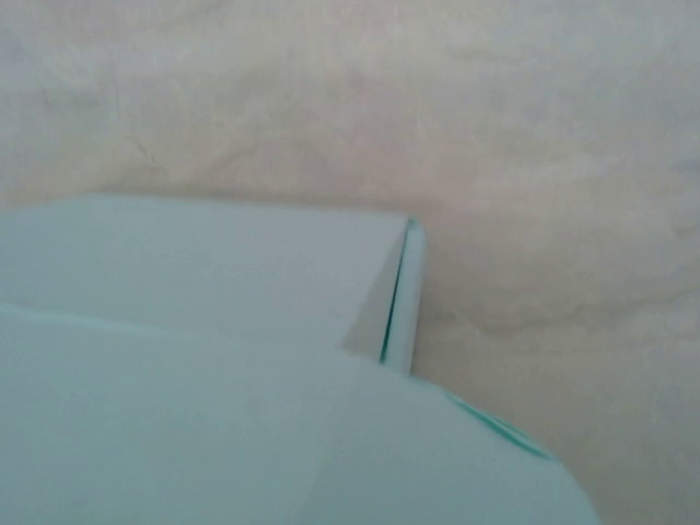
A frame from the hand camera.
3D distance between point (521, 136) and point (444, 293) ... 9 cm
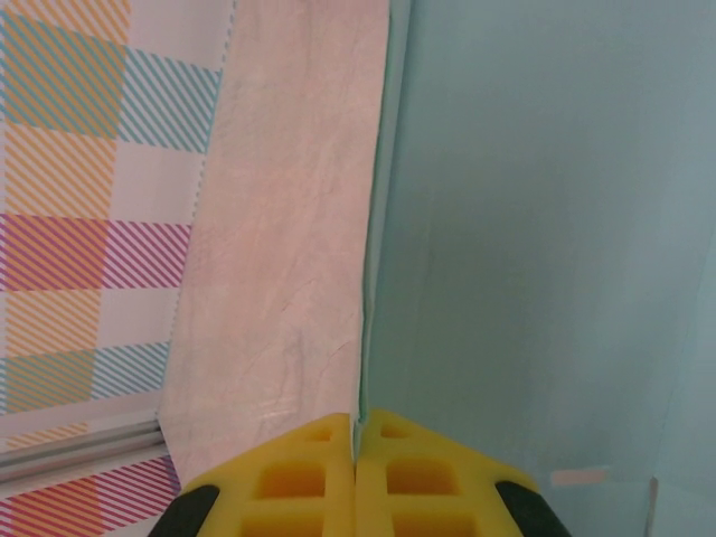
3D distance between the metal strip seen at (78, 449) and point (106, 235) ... 32 cm
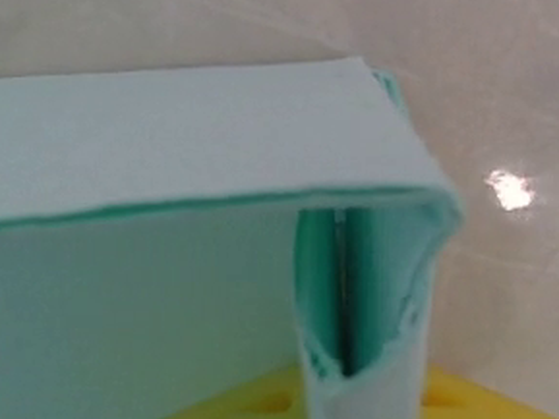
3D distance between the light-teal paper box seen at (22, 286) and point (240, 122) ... 4 cm
